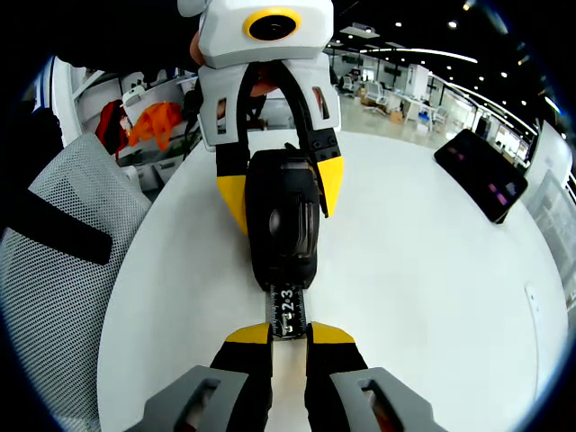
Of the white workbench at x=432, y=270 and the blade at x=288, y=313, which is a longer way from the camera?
the white workbench
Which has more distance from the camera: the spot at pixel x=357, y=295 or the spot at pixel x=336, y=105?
the spot at pixel x=357, y=295
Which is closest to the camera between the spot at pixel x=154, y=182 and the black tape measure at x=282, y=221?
the black tape measure at x=282, y=221
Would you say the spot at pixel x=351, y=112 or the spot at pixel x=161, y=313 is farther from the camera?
the spot at pixel x=351, y=112
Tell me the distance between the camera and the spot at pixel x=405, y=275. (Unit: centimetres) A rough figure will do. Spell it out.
fifteen centimetres
